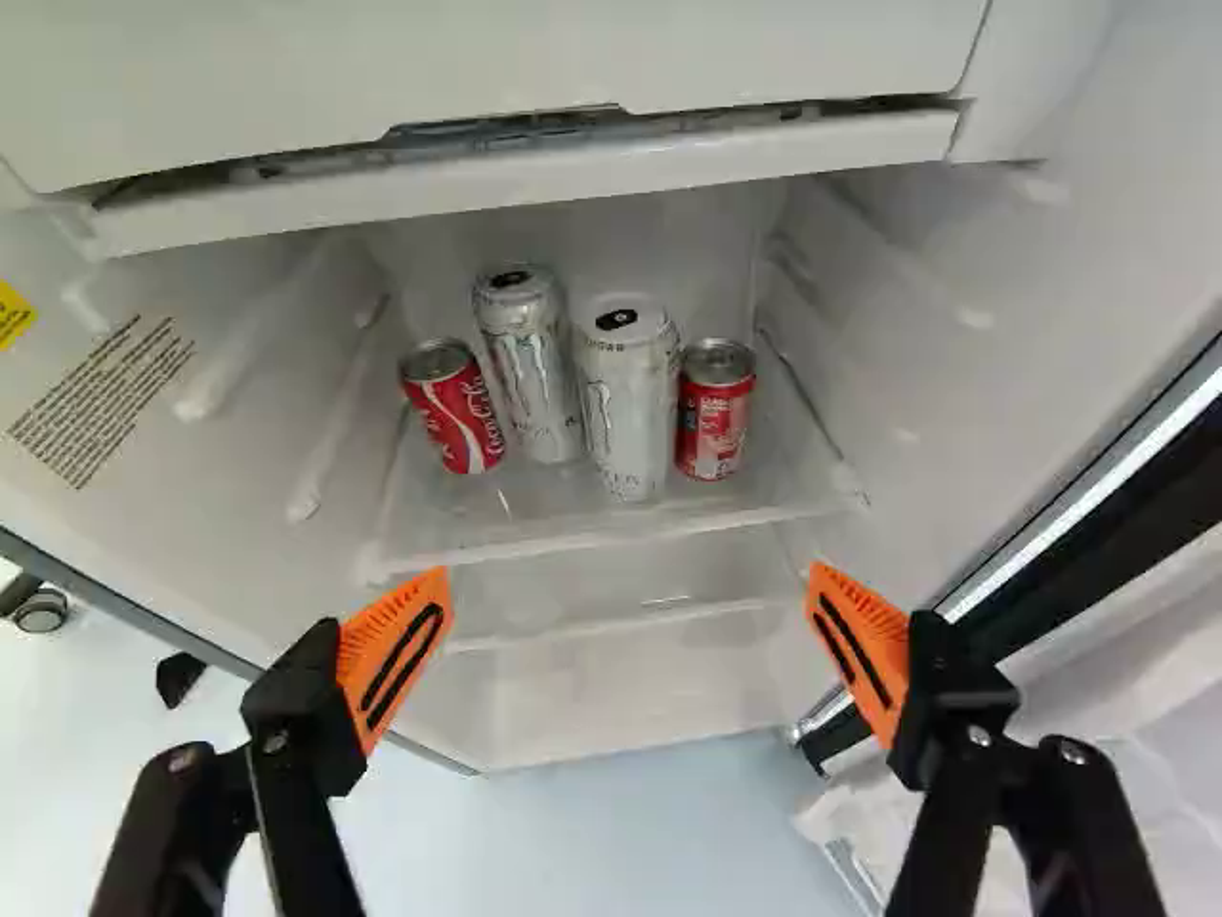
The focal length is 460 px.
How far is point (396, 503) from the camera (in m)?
0.398
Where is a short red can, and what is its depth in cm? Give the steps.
Location: (451, 405)
Endpoints: (427, 342), (478, 472)
Span in pixels = √((478 - 427)² + (472 - 342)²) = 140 px
Actual span ≈ 11.0 cm
Distance = focal length · actual span / span in pixels = 460 · 11.0 / 140 = 36.1 cm
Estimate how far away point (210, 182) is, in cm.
16.4
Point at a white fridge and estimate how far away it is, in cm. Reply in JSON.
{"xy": [571, 736], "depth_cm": 59.9}
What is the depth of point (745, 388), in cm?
31.7
